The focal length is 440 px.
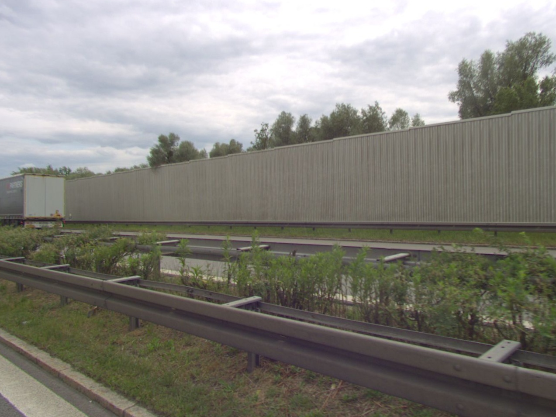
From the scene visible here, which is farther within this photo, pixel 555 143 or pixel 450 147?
pixel 450 147

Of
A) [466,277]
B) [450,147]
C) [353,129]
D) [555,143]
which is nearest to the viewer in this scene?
[466,277]

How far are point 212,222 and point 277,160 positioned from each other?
684 cm

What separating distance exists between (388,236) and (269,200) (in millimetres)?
8849

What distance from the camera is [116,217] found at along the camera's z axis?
36990mm

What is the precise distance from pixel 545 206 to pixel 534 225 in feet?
6.62

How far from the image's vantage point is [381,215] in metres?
19.1

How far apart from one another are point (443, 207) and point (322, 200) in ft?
20.1

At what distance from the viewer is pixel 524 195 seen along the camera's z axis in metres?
15.0

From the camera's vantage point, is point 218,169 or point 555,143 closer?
point 555,143

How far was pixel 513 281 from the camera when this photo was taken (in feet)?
9.55

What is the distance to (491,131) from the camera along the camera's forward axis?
51.7ft

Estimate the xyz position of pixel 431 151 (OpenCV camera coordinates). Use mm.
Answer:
(6211, -2236, 17373)

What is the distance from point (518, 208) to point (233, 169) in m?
15.8

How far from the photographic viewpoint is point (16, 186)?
1218 inches

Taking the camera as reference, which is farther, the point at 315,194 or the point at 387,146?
the point at 315,194

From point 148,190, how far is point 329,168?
56.2 ft

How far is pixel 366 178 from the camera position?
1958 centimetres

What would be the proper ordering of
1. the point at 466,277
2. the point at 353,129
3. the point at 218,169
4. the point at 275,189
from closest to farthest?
the point at 466,277 < the point at 275,189 < the point at 218,169 < the point at 353,129

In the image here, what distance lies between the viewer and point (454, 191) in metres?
16.8

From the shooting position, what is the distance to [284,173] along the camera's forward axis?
23.1 m

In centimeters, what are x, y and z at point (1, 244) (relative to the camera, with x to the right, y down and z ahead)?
(-594, 76, 968)

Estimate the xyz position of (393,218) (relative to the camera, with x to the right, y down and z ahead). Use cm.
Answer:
(502, 40, 1867)
